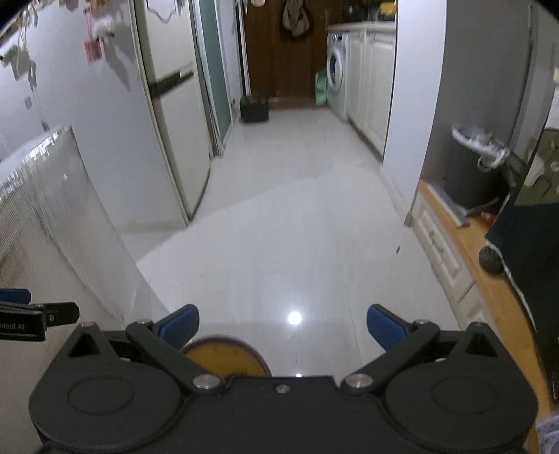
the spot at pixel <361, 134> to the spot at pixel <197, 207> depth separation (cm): 53.5
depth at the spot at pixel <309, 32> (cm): 212.9
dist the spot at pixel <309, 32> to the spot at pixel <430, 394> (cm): 311.4
